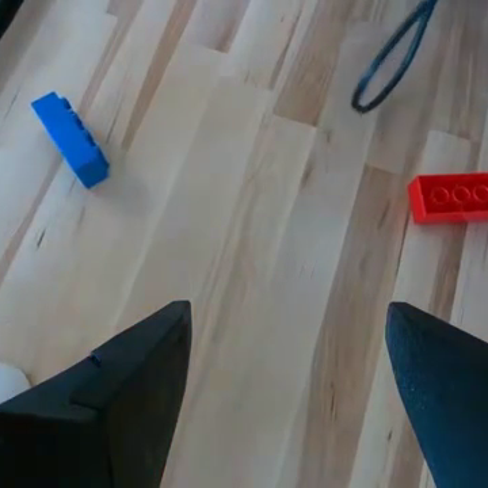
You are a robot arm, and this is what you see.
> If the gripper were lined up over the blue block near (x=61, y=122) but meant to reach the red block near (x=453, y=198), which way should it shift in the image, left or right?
Right.
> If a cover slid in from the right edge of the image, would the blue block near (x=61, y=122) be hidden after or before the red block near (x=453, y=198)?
After.
